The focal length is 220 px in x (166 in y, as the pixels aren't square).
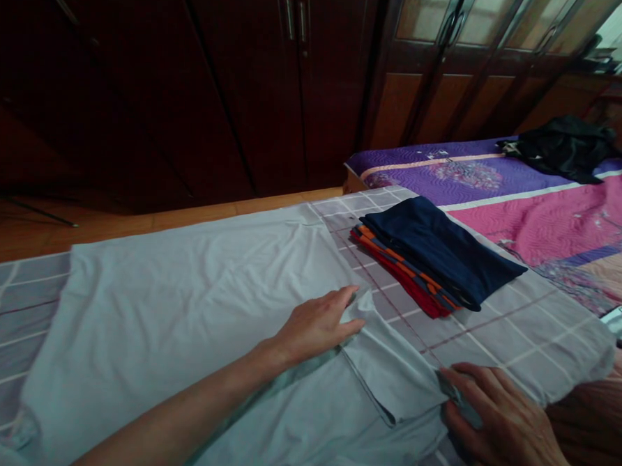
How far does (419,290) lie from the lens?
321 mm

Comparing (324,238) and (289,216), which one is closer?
(324,238)

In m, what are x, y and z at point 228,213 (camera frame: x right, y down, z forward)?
(-0.557, -0.180, 1.603)

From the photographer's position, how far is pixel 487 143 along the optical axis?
1166 millimetres

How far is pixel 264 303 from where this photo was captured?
1.131 feet

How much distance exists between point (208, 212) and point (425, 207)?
1.535 metres

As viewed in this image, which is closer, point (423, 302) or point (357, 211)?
point (423, 302)

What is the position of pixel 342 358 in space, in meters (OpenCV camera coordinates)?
(0.042, 0.217, 0.275)

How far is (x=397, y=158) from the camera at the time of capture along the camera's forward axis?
1.050 metres

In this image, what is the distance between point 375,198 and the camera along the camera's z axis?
0.542m

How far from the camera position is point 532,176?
929 mm

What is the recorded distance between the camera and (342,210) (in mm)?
505

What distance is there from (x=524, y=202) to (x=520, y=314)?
2.685 ft

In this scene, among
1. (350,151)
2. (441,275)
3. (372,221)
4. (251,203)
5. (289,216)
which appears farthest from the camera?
(251,203)

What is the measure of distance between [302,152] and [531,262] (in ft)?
4.532

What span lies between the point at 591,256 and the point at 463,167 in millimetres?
681

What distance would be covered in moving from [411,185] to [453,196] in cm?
17.9

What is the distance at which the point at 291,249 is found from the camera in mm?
423

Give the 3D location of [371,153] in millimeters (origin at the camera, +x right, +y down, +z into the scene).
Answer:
(310, -543, 1097)

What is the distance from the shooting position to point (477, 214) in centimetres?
74.3

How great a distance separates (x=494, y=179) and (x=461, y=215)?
0.410 metres

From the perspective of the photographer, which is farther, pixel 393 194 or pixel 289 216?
pixel 393 194

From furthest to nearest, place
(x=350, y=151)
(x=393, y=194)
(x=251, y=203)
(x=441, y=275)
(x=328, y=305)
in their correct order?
(x=251, y=203) > (x=350, y=151) > (x=393, y=194) > (x=441, y=275) > (x=328, y=305)
